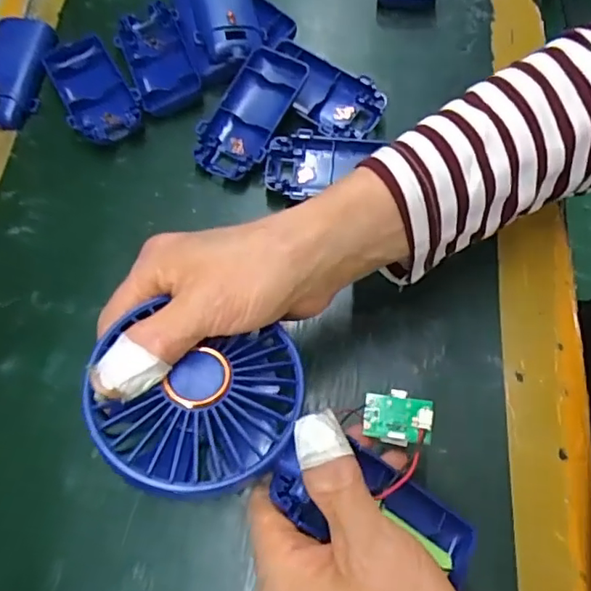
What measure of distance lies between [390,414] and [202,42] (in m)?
0.292

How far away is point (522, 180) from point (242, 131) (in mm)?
191

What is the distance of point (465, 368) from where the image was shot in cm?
32.0

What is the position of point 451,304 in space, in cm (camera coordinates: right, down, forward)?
(9.5, 0.6, 33.5)

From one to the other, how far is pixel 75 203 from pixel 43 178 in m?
0.031

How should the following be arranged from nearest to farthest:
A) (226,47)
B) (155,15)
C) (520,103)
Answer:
(520,103), (226,47), (155,15)

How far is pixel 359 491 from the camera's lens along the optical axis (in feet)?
0.656

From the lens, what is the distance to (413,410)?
0.250 m

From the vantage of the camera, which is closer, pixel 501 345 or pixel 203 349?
pixel 203 349

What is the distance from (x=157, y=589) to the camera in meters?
0.284

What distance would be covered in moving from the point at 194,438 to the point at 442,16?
0.379 meters

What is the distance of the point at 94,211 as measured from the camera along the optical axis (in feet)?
1.213

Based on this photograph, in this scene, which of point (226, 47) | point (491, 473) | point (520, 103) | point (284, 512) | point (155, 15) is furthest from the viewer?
point (155, 15)

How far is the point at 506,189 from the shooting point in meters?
0.266

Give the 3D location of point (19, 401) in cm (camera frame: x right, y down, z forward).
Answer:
(-16.1, 6.2, 32.2)

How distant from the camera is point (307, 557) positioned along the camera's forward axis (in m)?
0.198

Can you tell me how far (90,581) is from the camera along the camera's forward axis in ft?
0.953

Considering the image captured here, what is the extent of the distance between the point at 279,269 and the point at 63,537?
0.203 meters

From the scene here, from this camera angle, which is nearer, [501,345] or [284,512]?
[284,512]

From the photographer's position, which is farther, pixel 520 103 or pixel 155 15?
pixel 155 15

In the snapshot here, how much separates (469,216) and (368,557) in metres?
0.165

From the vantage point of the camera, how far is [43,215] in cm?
36.9

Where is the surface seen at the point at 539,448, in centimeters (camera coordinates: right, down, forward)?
(13.4, 8.4, 30.4)
